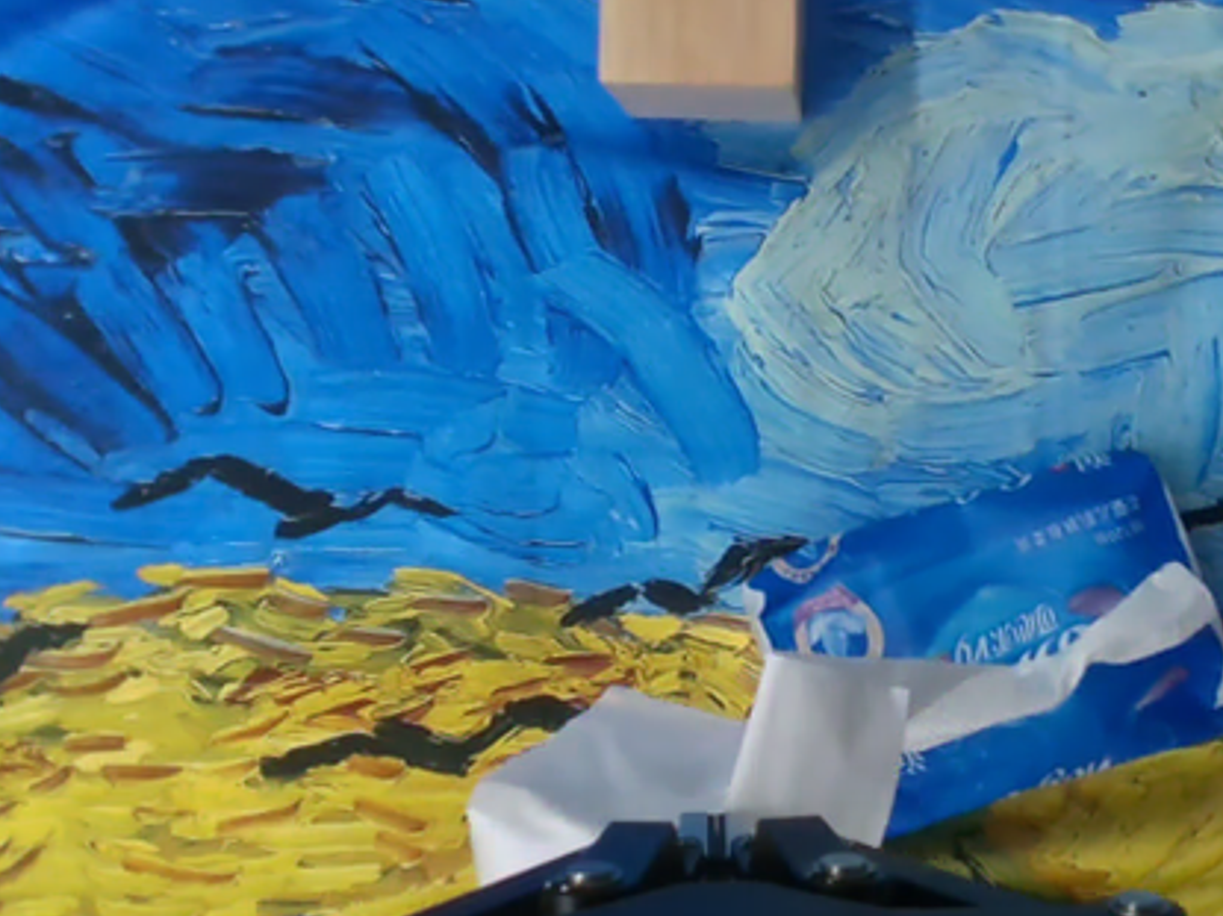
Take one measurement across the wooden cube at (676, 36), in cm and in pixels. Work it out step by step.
Real size ≈ 5.9 cm
Opposite edges: (602, 36), (800, 36)
Size in the image = 800 - 602 = 198 px
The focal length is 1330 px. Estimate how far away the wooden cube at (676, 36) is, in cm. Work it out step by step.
Distance = focal length × real size / size in the image = 1330 × 5.9 / 198 = 39.6 cm
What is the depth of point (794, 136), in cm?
45.2
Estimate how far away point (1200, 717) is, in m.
0.431
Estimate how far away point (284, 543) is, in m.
0.475
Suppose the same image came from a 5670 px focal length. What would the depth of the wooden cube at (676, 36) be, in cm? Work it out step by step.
Distance = focal length × real size / size in the image = 5670 × 5.9 / 198 = 169.0 cm
